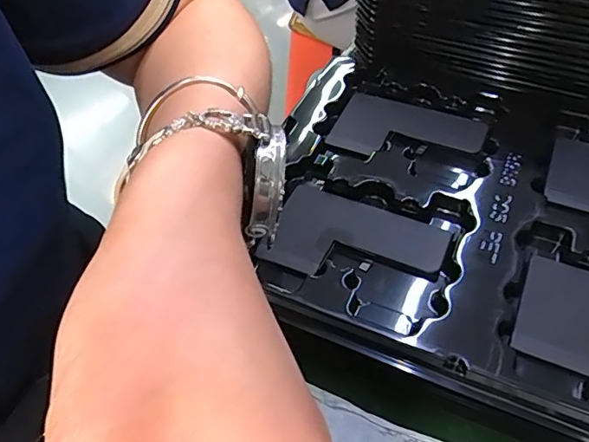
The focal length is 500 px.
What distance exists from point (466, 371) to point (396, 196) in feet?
0.351

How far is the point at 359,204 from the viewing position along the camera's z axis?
29.3 cm

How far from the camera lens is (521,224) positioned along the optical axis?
10.56 inches

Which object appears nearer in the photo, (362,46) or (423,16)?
(423,16)

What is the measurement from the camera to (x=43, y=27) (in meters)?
0.219

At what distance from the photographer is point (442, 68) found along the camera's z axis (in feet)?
1.209

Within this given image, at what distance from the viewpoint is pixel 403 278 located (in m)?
0.270

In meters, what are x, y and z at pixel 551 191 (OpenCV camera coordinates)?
(0.149, -0.017, 0.288)

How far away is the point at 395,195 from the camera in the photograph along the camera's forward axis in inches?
11.39

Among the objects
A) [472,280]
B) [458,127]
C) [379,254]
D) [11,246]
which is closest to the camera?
[11,246]

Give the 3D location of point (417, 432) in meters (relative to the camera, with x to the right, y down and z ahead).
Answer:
(0.060, 0.102, 0.240)

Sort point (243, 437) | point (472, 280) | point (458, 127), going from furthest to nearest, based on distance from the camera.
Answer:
1. point (458, 127)
2. point (472, 280)
3. point (243, 437)

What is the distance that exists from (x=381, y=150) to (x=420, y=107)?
58mm

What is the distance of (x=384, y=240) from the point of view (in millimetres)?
275

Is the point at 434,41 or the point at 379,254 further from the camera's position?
the point at 434,41

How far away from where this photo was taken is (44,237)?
24.4 cm

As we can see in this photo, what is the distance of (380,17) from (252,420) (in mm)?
331

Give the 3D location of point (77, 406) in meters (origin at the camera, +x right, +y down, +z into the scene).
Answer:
(-0.042, 0.036, 0.097)

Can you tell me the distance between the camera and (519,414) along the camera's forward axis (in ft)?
0.720

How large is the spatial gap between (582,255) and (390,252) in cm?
9.8

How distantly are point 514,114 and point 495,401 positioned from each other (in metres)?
0.198

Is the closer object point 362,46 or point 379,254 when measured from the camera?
point 379,254

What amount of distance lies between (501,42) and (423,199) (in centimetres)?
14.3
